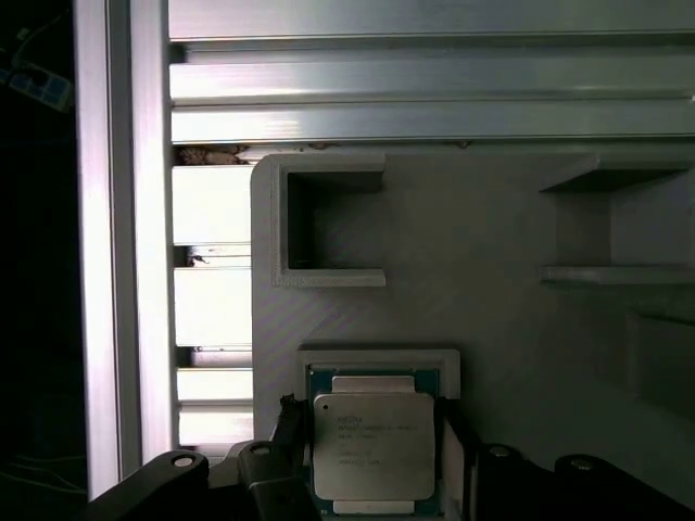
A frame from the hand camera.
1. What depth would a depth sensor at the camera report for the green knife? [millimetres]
Not in view
